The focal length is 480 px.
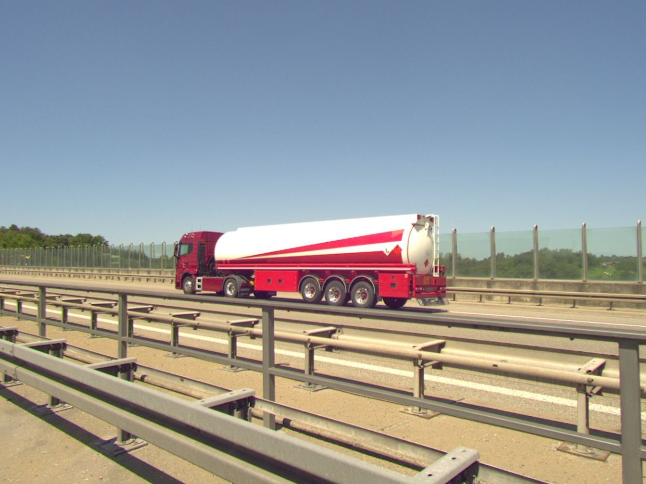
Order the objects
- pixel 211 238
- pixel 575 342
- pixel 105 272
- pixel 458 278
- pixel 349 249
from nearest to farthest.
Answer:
pixel 575 342 < pixel 458 278 < pixel 349 249 < pixel 211 238 < pixel 105 272

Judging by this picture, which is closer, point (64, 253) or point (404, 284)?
point (404, 284)

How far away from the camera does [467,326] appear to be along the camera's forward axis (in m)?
13.4

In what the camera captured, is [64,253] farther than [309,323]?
Yes

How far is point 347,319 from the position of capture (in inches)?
579

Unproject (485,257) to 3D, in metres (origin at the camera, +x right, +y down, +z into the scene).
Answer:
(5.51, 0.52, 16.37)

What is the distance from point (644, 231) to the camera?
19.6 metres

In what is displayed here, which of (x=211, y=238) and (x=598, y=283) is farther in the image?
(x=211, y=238)

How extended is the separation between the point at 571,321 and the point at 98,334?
45.8ft

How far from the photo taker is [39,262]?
205 feet

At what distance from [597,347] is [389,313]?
331 inches

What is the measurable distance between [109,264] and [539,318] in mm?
43952

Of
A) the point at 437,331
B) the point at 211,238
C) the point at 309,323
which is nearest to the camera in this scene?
the point at 437,331

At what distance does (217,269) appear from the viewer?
23.6m

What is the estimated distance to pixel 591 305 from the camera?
20.5 m

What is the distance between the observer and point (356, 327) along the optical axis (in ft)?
40.1

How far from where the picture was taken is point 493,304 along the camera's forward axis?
1670 cm

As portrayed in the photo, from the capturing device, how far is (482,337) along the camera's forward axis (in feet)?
35.6

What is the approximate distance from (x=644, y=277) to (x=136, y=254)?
40546mm

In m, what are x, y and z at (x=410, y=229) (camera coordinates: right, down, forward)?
(3.06, -0.45, 17.01)

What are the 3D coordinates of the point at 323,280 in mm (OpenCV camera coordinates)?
(16, 1473, 18949)

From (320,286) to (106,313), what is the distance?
11.6 meters

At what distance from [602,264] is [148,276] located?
36.7 m
